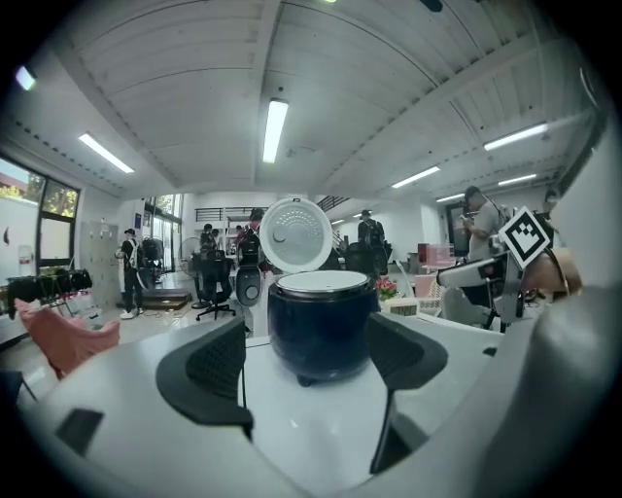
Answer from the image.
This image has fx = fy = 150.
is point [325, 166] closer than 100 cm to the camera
no
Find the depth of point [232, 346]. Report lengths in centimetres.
Roughly 6.3 cm.
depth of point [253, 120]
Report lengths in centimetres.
It's 148.9 cm away.
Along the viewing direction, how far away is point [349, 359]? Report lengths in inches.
Depth: 10.1 in.
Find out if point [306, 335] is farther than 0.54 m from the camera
no
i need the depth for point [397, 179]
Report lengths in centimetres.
353.9 cm, roughly.
